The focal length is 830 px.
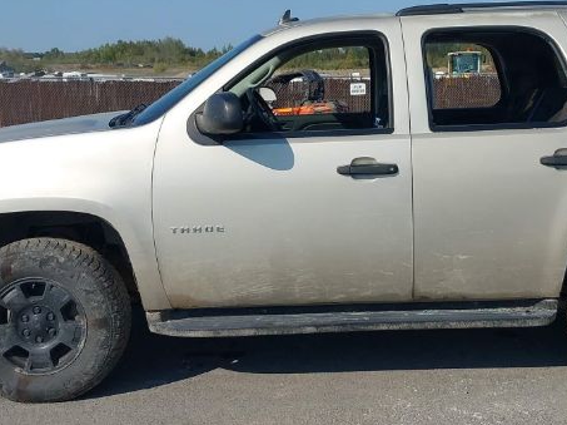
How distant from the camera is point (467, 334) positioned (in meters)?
5.31

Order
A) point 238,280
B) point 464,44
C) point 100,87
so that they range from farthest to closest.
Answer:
1. point 100,87
2. point 464,44
3. point 238,280

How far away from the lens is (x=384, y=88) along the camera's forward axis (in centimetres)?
467

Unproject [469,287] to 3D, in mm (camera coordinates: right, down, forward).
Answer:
(986, 397, 4362)

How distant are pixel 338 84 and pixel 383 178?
3.55m

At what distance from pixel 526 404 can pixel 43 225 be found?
2.70m

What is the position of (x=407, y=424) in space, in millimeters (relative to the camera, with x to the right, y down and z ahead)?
(603, 1020, 4072)

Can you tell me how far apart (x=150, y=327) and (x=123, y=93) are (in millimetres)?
18906

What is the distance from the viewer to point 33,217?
15.1 ft

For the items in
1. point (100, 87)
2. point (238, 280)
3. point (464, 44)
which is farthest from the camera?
point (100, 87)

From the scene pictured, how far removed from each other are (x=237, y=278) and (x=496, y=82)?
9.11 feet

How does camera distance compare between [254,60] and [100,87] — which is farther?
[100,87]

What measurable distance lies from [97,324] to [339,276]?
127 cm

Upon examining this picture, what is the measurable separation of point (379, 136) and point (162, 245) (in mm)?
1237

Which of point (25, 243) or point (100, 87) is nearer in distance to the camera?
point (25, 243)

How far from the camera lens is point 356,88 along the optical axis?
545 cm

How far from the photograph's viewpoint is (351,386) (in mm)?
4555

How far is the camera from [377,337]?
209 inches

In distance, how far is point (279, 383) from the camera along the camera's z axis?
4670 millimetres

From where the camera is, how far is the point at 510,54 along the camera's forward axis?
18.1 feet

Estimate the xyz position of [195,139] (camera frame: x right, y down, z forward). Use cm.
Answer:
(-44, -37, 427)

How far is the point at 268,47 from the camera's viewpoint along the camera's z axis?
14.5ft
